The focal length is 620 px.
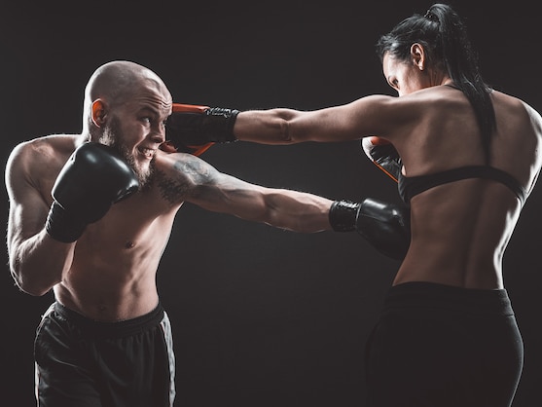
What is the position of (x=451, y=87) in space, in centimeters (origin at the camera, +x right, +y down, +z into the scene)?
(51, -33, 175)

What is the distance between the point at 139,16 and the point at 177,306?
5.79 feet

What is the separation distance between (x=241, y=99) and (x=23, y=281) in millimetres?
2083

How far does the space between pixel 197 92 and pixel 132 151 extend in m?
1.63

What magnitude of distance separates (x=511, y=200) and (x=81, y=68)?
2.89 metres

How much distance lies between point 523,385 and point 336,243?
1.30 meters

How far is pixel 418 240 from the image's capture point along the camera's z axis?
1666 mm

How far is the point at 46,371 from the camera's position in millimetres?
2106

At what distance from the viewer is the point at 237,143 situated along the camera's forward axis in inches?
150

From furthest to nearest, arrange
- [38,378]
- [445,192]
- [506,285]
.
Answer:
1. [506,285]
2. [38,378]
3. [445,192]

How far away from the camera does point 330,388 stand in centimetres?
361

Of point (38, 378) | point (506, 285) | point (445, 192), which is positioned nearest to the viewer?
point (445, 192)

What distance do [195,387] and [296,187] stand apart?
132 centimetres

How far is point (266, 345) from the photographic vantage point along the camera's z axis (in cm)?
367

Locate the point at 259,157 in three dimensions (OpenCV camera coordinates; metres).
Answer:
(-0.07, -0.28, 3.77)

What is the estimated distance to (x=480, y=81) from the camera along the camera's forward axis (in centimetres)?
181

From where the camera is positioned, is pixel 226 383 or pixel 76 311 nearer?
pixel 76 311

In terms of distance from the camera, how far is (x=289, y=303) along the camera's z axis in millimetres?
3696

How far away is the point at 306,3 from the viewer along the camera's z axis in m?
3.72

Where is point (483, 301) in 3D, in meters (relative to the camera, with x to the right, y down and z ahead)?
(0.55, 0.25, 1.60)

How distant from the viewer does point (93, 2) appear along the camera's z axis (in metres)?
3.78
